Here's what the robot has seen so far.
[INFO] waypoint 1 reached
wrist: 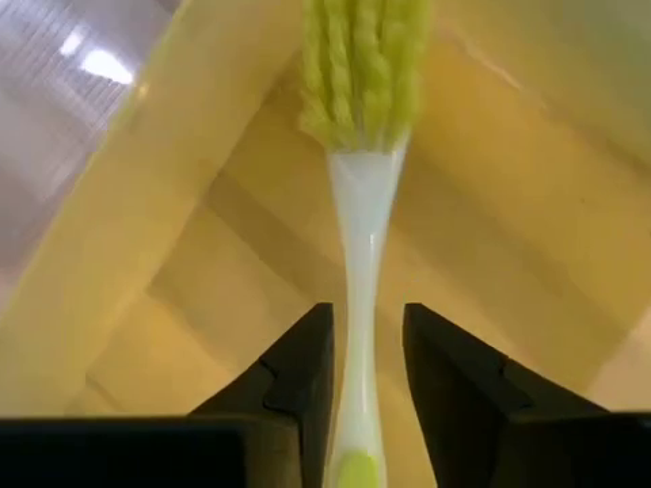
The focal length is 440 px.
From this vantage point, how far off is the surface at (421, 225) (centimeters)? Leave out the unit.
16.6

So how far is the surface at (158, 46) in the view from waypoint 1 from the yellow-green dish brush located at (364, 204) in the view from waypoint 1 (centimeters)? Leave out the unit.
10.2

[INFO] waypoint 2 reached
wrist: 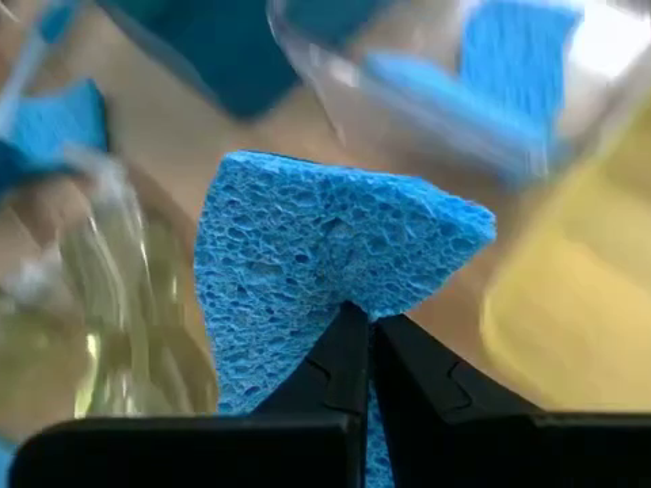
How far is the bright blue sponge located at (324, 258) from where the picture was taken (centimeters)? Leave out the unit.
10.3

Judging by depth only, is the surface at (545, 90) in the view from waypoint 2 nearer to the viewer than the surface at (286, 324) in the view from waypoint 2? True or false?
false

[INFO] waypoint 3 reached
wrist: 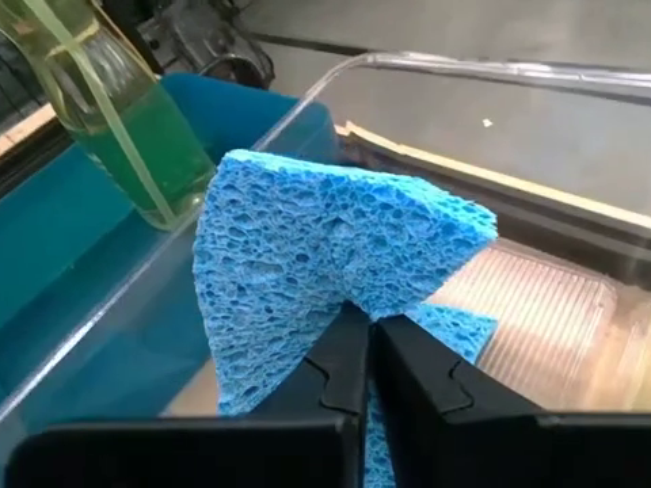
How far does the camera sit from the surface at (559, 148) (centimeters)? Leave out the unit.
19.9

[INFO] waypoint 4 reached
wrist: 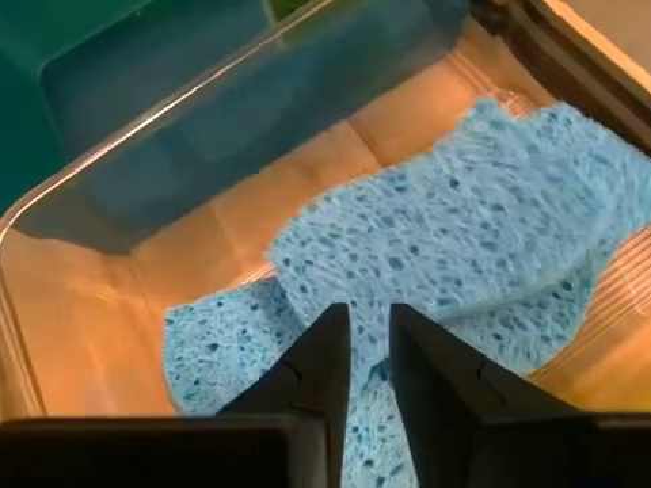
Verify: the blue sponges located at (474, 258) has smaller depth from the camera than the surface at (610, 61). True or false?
true

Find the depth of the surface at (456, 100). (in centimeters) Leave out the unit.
23.3

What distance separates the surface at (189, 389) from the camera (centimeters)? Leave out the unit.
14.7

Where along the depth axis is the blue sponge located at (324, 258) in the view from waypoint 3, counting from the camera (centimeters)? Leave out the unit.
10.2

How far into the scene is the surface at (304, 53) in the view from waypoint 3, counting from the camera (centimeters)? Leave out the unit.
242.7

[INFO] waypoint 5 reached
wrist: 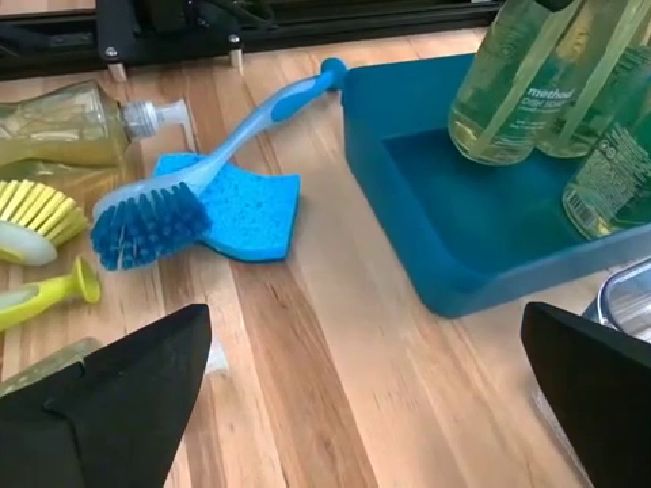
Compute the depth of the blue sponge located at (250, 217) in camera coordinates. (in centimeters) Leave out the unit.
29.2

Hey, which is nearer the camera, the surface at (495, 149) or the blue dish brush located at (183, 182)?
blue dish brush located at (183, 182)

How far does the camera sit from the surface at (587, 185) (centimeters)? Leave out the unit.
31.2

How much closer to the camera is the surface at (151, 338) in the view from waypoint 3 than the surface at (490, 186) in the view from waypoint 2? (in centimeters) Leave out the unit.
4.5

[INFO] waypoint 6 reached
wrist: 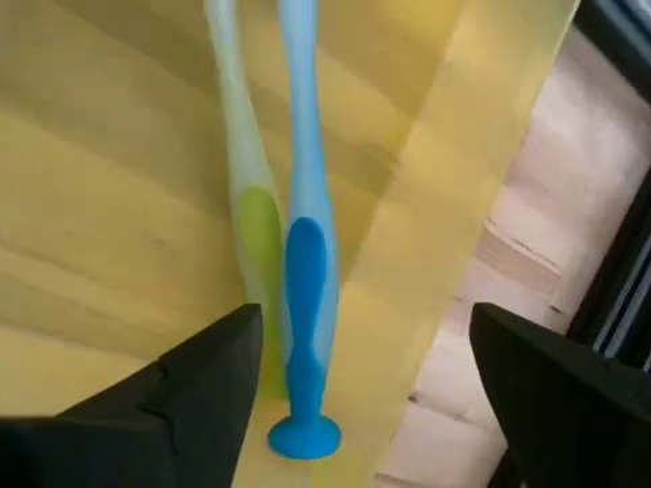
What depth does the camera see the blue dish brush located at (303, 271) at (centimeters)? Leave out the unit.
16.9

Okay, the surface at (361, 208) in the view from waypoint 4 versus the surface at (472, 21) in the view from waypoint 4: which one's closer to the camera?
surface at (361, 208) in the view from waypoint 4

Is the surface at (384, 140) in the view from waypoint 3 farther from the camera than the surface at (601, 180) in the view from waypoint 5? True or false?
false

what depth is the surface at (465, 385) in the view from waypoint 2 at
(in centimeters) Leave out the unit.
6.4

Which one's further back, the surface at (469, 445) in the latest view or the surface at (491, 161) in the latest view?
surface at (469, 445) in the latest view

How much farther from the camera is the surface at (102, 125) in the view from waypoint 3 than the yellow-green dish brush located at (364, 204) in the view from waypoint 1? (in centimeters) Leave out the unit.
13.4

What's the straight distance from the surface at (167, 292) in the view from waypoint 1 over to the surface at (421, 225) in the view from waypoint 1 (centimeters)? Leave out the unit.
10.4

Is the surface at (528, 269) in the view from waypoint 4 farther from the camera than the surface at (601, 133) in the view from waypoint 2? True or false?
false

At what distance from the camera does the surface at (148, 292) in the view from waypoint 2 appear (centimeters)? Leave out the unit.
22.8

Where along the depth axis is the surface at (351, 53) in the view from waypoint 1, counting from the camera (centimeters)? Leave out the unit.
12.2

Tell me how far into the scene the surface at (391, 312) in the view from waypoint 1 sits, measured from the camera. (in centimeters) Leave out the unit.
17.0

